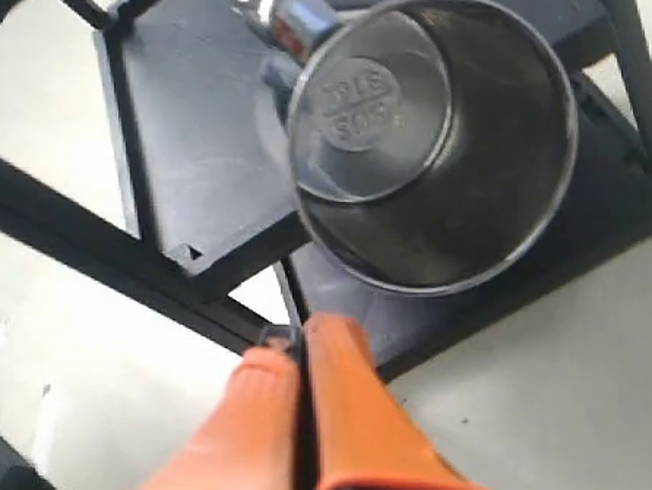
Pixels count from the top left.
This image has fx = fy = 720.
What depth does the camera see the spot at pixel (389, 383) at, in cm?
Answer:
44.7 cm
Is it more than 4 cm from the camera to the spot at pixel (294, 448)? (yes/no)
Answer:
Yes
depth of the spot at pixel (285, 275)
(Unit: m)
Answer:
0.510 m
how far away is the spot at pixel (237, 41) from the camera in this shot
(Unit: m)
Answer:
0.381 m
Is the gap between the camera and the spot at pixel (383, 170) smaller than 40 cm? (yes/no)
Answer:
Yes
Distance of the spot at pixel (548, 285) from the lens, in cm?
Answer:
41.6 cm
